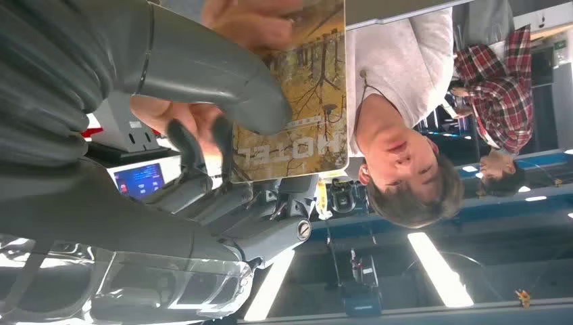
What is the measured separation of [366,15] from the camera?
0.725 feet

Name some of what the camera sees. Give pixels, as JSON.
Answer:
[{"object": "room key", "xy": [298, 95]}]
